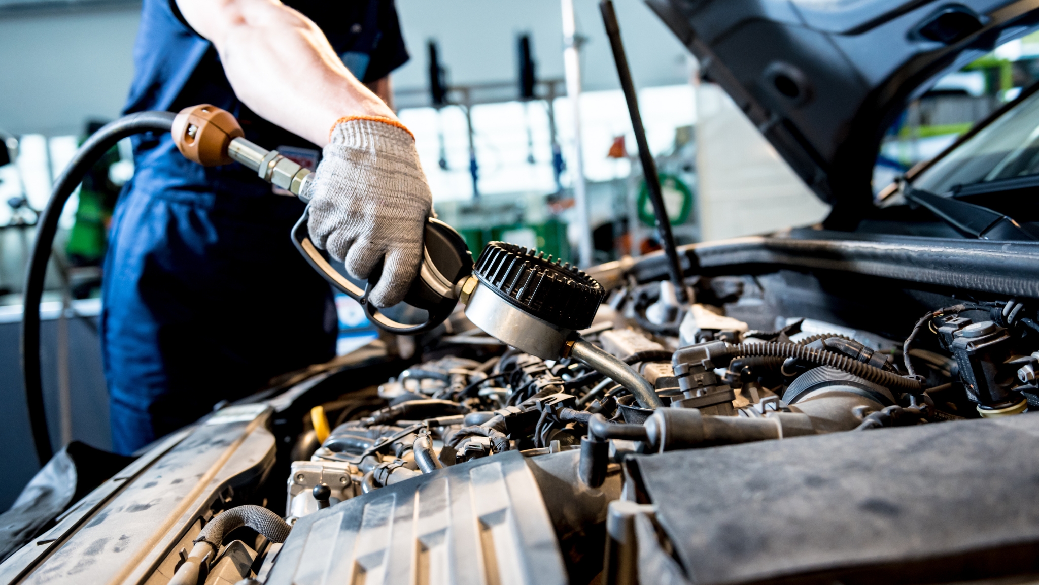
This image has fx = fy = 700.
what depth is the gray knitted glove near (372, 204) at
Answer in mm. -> About 481 millimeters.
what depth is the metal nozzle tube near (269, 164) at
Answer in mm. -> About 513 millimeters.
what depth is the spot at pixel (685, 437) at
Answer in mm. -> About 346 millimeters.
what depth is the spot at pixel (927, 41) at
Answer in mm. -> About 689 millimeters.
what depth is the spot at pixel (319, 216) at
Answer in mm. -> About 499 millimeters.
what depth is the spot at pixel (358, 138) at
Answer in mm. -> About 492 millimeters.
